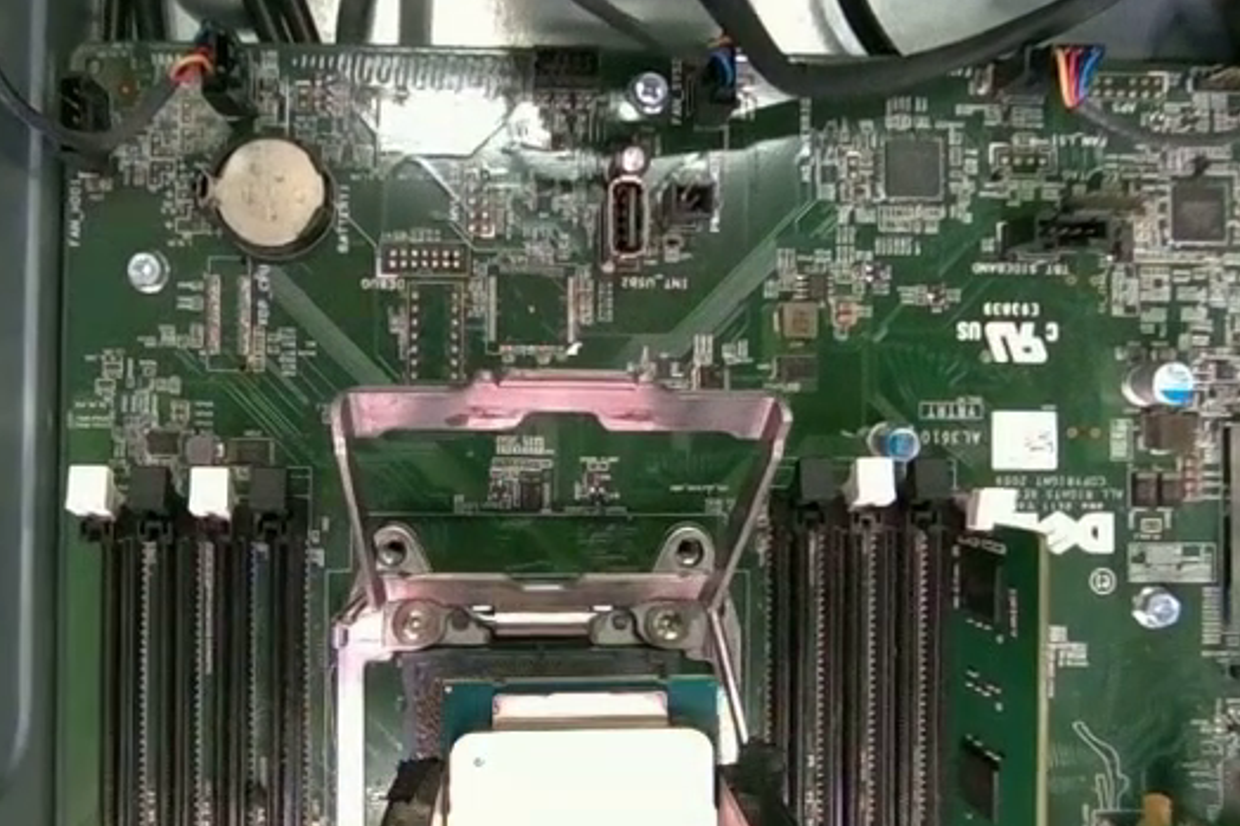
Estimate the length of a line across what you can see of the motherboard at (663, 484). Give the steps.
Actual span ≈ 21.9 cm
Opposite edges: (65, 484), (1229, 484)
Span in pixels = 1229 - 65 = 1164 px
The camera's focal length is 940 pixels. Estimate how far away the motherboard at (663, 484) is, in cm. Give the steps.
Depth = focal length × actual span / span in pixels = 940 × 21.9 / 1164 = 17.7 cm
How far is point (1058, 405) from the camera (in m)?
0.183
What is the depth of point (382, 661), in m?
0.175
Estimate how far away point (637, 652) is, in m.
0.169
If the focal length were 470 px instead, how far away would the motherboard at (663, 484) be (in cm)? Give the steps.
Depth = focal length × actual span / span in pixels = 470 × 21.9 / 1164 = 8.8 cm
